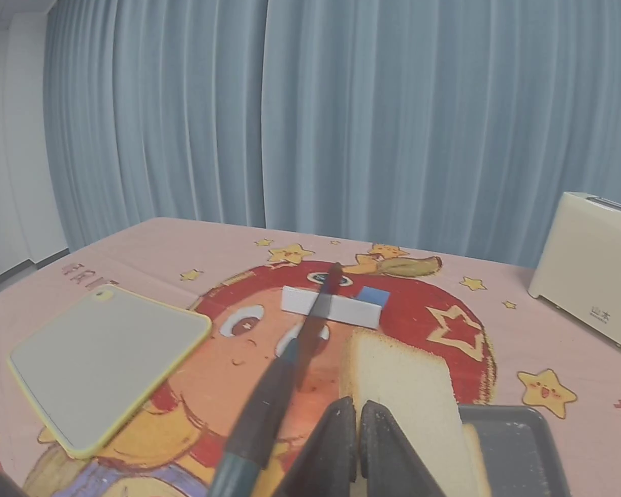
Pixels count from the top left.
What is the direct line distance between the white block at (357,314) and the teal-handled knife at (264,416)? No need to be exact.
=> 0.17 m
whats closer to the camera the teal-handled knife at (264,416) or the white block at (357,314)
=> The teal-handled knife
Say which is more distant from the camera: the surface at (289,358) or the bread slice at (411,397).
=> The surface at (289,358)
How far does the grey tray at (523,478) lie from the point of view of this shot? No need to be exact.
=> 0.09 m
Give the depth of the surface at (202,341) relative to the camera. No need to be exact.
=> 0.26 m
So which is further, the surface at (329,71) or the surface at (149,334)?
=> The surface at (329,71)
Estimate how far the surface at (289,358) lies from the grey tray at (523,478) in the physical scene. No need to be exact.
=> 0.18 m
